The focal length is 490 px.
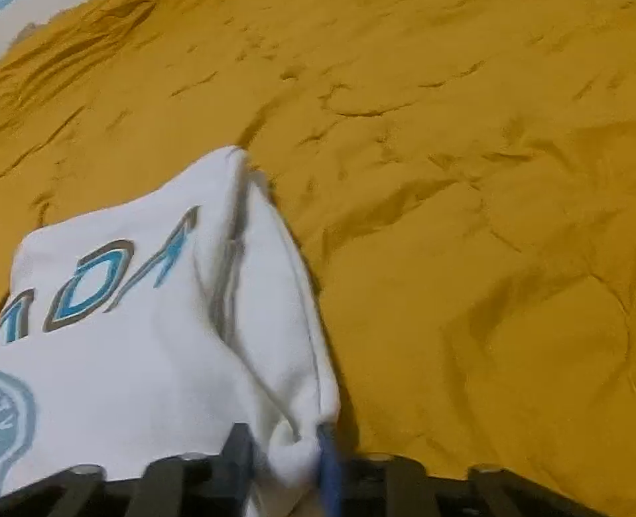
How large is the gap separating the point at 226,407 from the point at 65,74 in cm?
140.8

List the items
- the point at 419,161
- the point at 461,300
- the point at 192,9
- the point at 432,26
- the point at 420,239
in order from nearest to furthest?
the point at 461,300, the point at 420,239, the point at 419,161, the point at 432,26, the point at 192,9

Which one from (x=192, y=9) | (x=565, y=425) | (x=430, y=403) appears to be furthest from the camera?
(x=192, y=9)

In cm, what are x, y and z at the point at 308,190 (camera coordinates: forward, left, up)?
(30.9, 0.5, 4.2)

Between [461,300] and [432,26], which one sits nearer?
[461,300]

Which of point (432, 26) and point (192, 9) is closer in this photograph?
point (432, 26)

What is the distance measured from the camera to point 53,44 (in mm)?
1278

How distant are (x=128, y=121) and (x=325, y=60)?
300 mm

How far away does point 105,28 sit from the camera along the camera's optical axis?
1265 mm

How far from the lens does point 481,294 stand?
0.188m

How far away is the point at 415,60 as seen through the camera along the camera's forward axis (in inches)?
16.65

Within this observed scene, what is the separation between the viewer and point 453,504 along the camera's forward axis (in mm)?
83

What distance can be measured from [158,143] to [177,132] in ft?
0.079

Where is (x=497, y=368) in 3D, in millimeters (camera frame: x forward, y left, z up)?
(167, -64, -37)

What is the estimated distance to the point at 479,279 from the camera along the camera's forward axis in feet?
0.647

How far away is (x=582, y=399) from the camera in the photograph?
0.476 ft

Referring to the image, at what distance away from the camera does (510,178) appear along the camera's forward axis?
25.0cm

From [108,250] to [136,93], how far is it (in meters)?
0.571

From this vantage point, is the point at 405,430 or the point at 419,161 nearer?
the point at 405,430

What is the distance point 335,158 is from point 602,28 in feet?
0.940

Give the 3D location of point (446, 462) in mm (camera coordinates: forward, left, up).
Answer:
(146, -42, -64)

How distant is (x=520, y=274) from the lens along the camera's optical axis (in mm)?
190

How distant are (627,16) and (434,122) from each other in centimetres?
26.6
